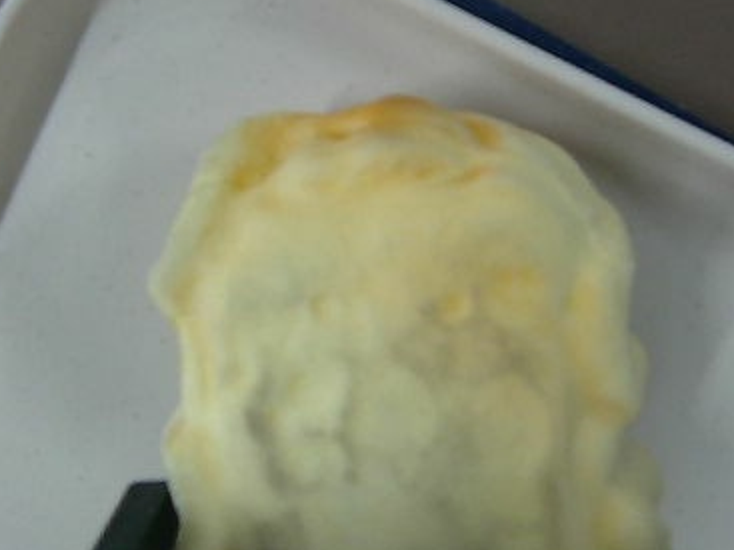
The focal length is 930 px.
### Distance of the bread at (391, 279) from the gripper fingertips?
roughly 2.3 inches

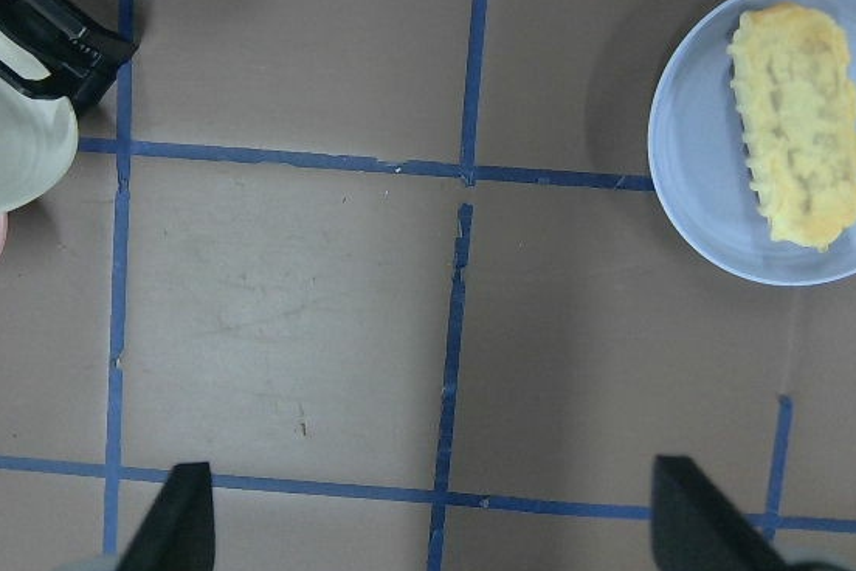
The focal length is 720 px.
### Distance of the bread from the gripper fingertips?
roughly 15.5 inches

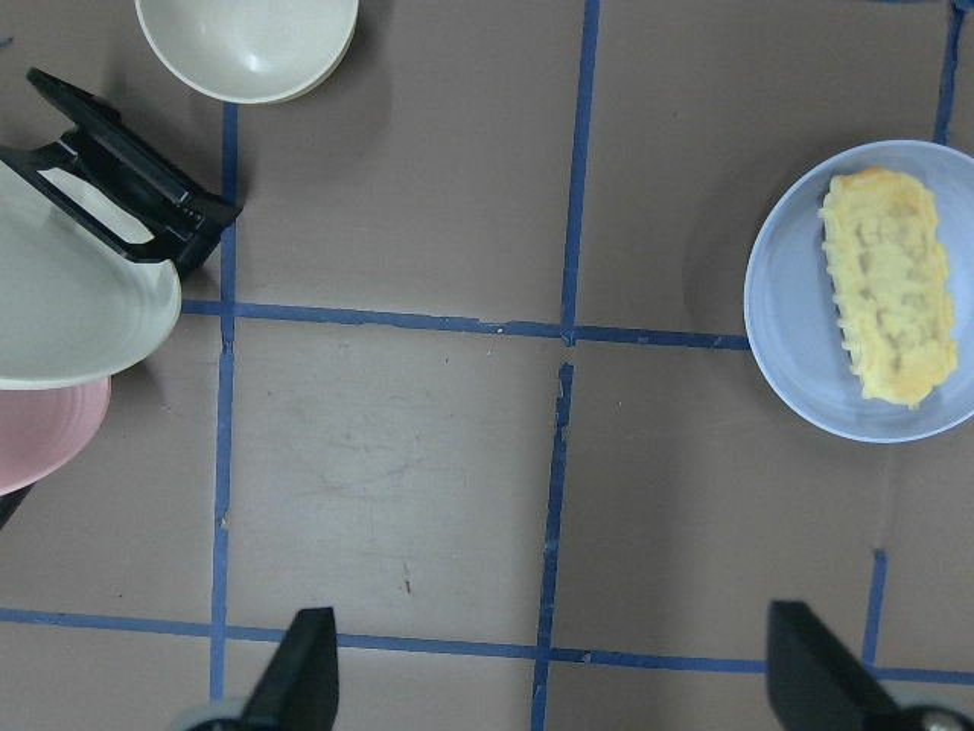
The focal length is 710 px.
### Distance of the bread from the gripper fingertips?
roughly 15.2 inches

